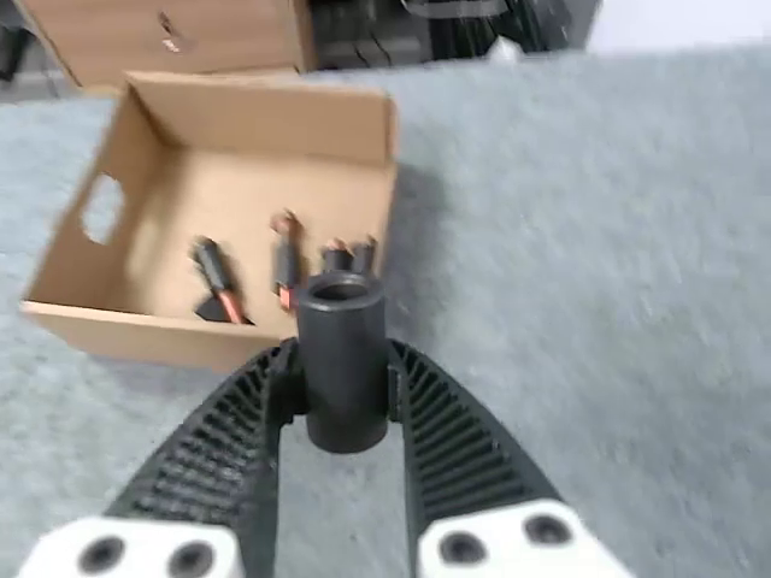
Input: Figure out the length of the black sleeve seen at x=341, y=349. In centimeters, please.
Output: 4.4 centimeters
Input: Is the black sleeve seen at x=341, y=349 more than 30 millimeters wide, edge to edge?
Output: no
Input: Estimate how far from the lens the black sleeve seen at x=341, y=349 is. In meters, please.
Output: 0.120 meters
